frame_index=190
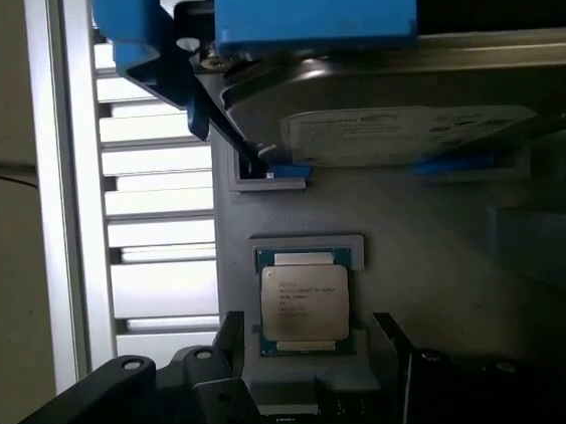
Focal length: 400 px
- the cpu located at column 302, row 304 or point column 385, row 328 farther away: The cpu located at column 302, row 304
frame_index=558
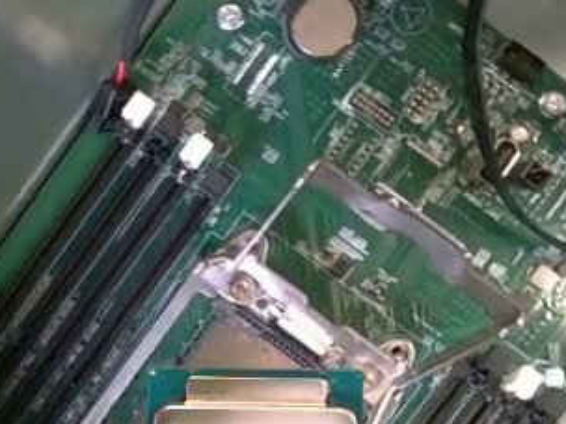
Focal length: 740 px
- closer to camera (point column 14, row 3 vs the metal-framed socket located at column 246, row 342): Point column 14, row 3
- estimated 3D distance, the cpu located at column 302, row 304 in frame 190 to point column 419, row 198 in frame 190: 3 inches
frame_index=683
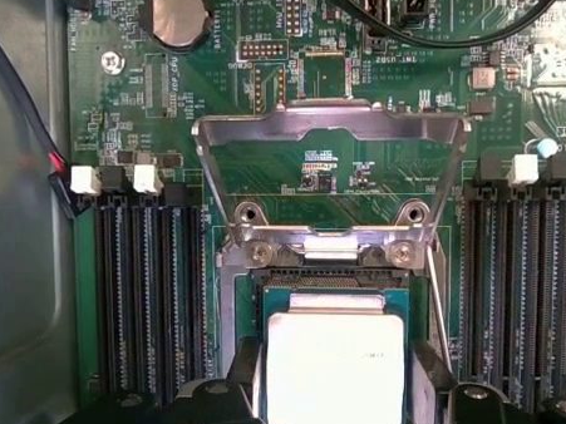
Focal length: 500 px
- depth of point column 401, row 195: 6 inches
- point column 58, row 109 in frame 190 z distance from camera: 8 inches
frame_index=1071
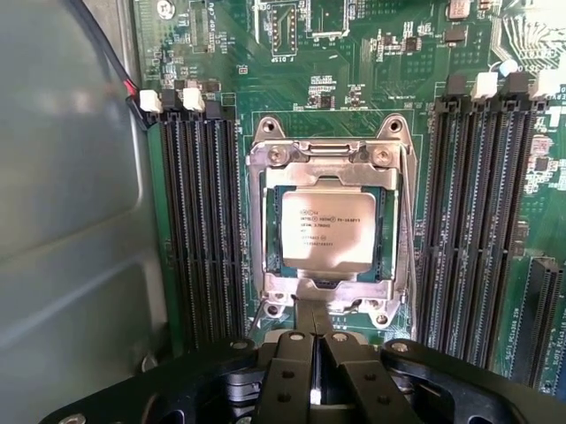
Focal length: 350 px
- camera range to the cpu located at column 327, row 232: 6 inches
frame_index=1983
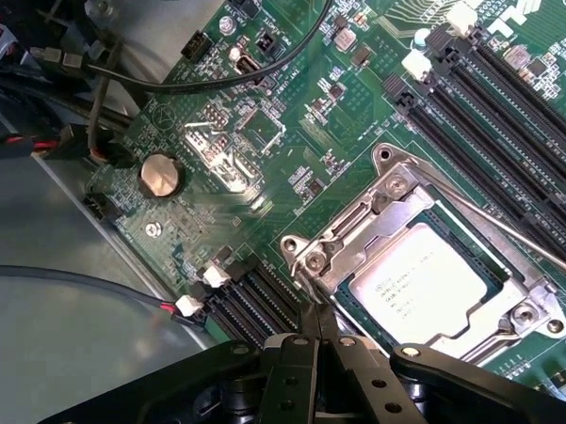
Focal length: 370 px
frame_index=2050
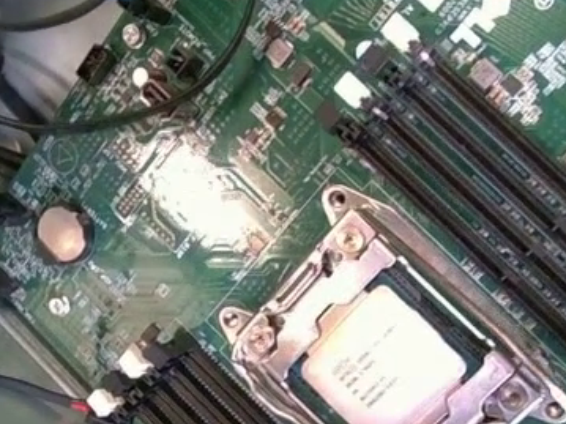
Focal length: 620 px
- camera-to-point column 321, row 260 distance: 8 inches
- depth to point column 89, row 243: 9 inches
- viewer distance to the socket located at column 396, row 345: 7 inches
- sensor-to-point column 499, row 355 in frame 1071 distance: 7 inches
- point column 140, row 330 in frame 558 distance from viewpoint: 9 inches
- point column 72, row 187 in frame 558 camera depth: 9 inches
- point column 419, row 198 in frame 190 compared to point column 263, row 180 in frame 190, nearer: Point column 263, row 180 in frame 190
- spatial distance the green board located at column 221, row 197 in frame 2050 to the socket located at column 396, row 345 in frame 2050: 3 inches
